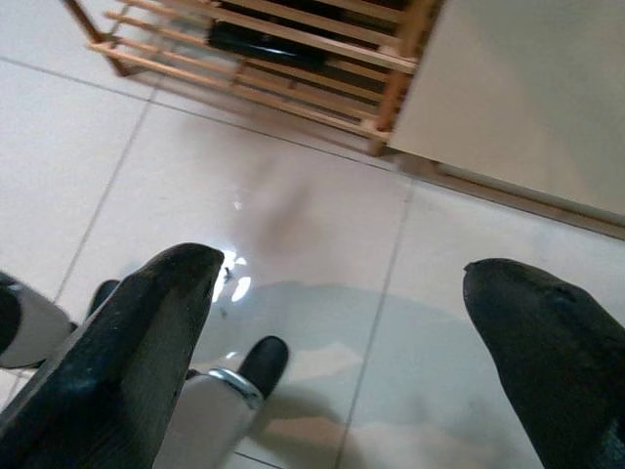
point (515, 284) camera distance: 81 mm.
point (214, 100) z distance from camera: 789 mm.
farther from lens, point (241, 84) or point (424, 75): Point (241, 84).
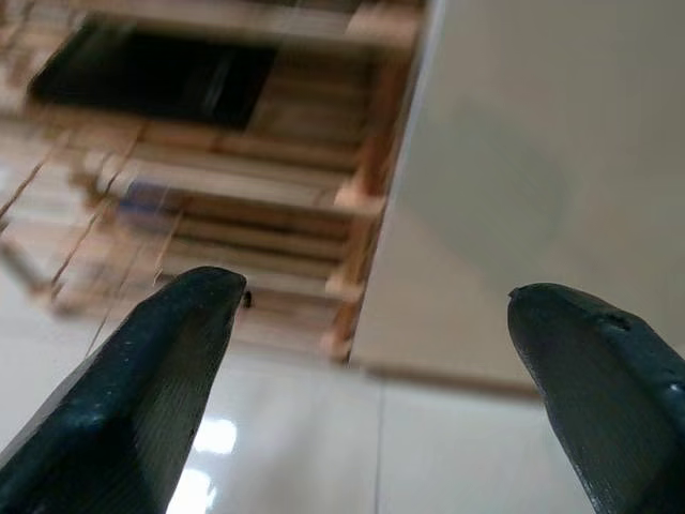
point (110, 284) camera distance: 854 mm.
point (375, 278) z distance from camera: 582 mm.
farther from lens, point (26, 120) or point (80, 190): Point (80, 190).
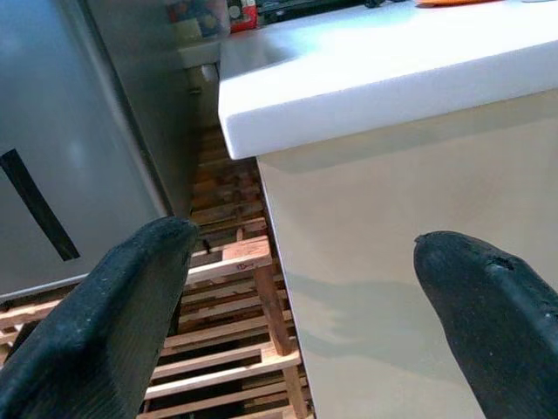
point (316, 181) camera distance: 294 mm.
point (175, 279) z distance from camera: 88 mm.
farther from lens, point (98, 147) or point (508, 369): Point (98, 147).
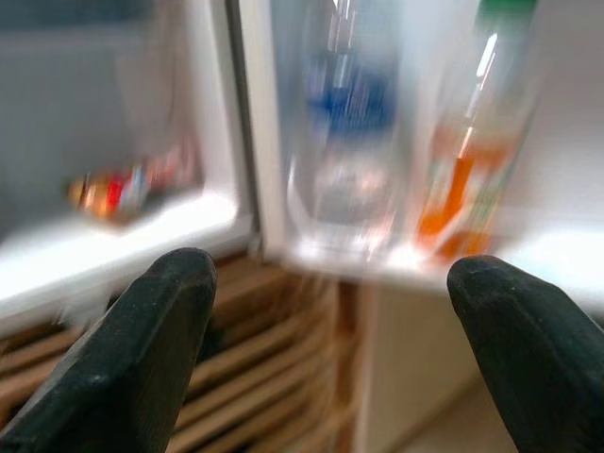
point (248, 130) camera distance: 379 mm.
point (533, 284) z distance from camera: 74 mm.
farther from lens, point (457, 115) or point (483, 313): Point (457, 115).
